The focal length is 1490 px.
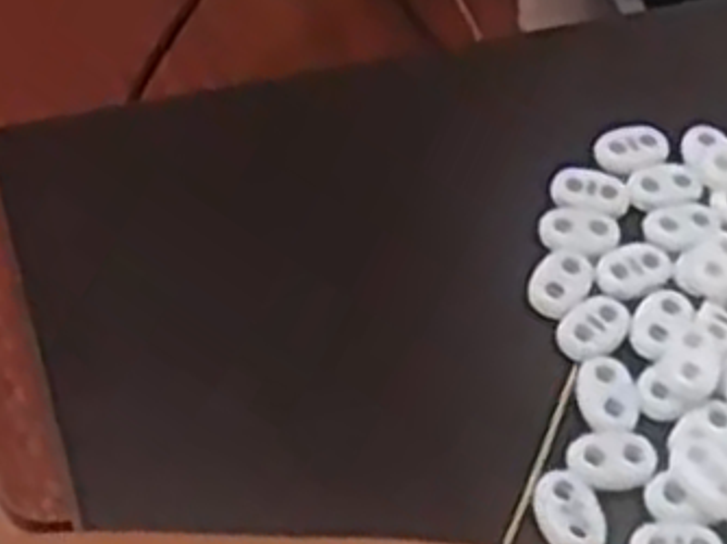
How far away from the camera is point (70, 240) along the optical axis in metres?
0.41

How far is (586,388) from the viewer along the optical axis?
0.39 metres

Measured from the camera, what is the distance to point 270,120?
430mm

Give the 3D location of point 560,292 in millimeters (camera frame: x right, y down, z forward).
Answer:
(54, 5, 408)

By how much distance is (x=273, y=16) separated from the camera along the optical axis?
2.666 feet

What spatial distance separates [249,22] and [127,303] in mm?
410

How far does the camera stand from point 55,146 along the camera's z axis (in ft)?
1.34

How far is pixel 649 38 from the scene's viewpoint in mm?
473

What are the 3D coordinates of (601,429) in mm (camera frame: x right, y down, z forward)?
(60, 40, 383)

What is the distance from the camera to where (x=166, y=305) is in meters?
0.42

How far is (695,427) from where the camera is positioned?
15.09 inches

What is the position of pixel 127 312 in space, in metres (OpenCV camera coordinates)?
(-0.066, 0.011, 0.417)

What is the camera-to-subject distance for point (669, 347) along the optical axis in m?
0.40
